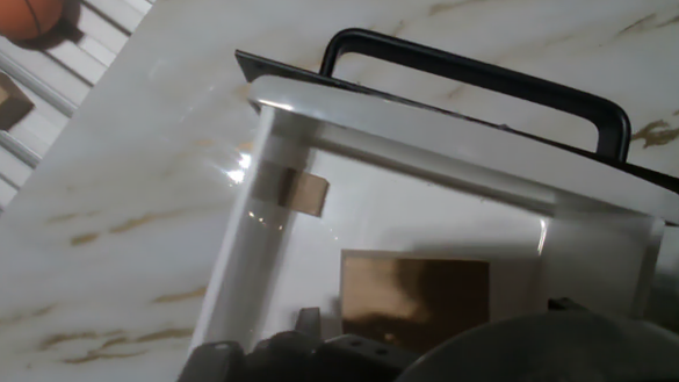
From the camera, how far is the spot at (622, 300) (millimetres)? about 200 mm
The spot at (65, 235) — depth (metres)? about 0.37 m
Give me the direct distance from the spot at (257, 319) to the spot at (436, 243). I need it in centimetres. about 10 cm
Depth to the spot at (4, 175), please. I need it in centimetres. about 38 cm
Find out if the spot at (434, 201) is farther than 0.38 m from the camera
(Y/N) N
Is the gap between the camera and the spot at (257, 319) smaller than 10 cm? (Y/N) N
